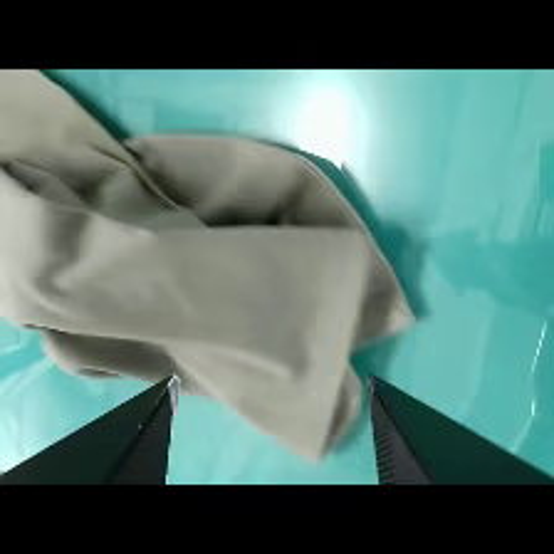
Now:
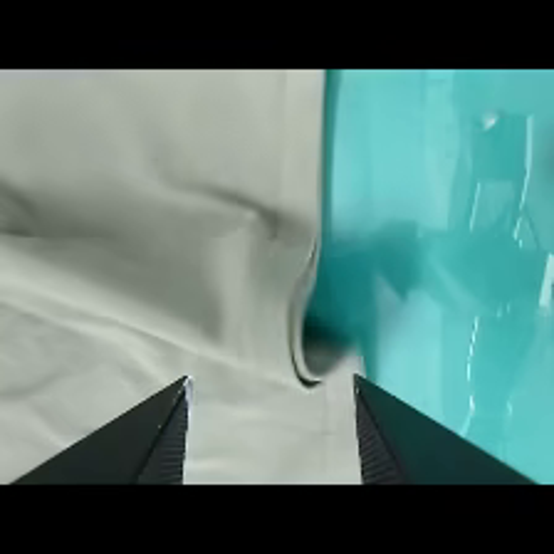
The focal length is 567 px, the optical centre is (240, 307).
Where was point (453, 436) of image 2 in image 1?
on the gripper
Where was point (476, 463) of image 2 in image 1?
on the gripper
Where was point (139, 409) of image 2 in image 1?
on the gripper
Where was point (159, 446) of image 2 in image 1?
on the gripper
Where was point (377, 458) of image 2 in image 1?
on the gripper
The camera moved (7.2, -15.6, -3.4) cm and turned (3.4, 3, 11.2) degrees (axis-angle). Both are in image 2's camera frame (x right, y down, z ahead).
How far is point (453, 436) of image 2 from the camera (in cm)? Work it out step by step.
Match in image 1: it moves with the camera, so can't triangulate
Depth ≈ 12.8 cm
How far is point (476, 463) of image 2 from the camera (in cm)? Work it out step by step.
Match in image 1: it moves with the camera, so can't triangulate
Depth ≈ 11.4 cm
